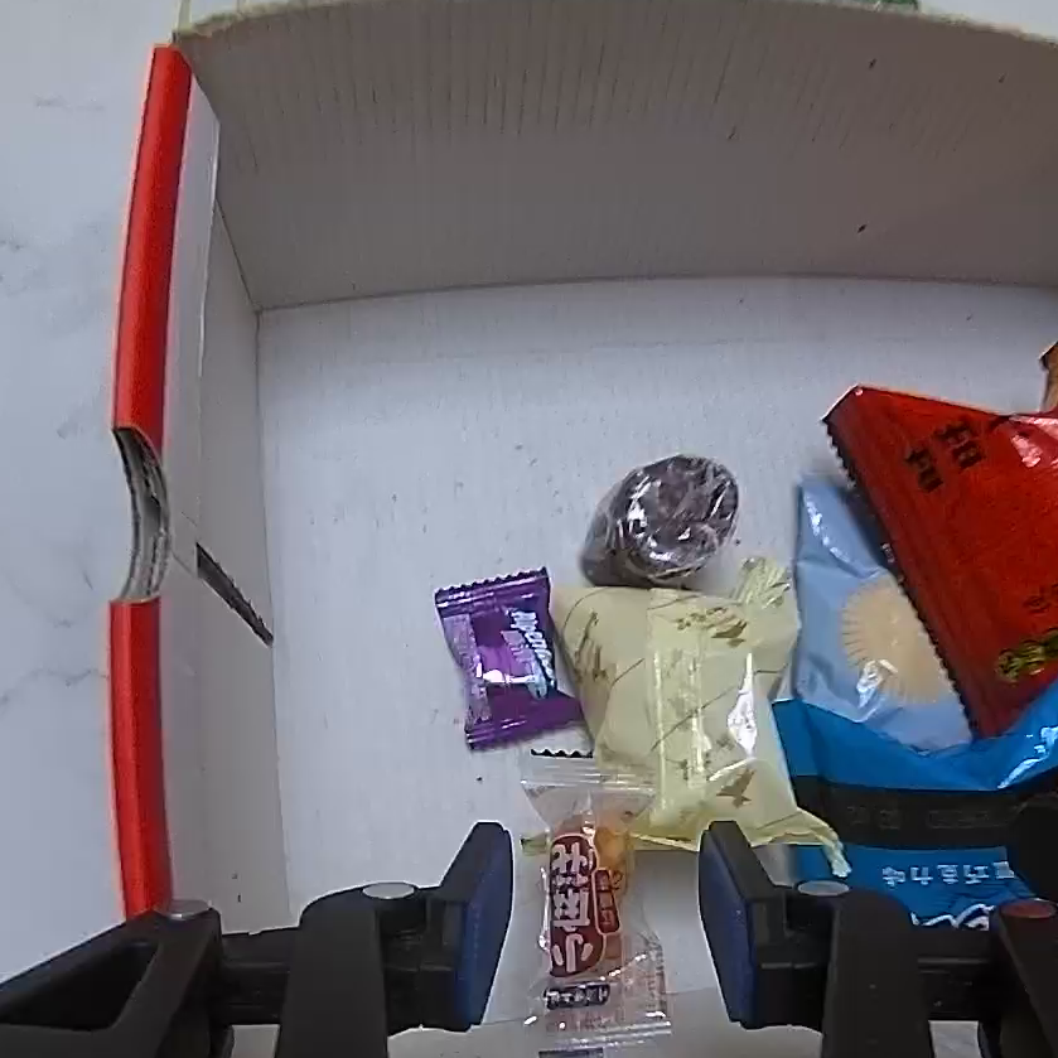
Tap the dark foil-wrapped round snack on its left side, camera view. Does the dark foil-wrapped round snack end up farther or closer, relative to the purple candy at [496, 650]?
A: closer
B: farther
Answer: B: farther
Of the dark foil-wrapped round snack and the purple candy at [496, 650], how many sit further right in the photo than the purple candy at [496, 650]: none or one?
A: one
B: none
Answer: A: one
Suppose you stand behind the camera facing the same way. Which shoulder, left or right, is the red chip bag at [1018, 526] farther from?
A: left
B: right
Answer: A: left
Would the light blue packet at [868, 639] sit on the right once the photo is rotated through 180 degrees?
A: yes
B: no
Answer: B: no
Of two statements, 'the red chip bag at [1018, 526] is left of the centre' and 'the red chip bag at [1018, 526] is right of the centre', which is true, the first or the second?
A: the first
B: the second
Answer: B: the second
